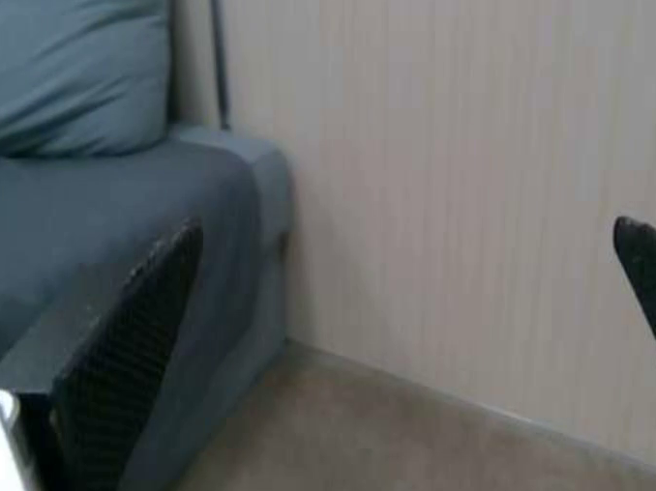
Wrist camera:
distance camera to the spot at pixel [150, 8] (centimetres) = 67.6
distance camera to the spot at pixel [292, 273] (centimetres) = 80.9
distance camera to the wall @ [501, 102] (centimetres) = 55.4
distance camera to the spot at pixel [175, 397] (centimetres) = 55.1
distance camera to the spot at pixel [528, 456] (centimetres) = 64.2
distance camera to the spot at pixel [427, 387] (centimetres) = 75.0
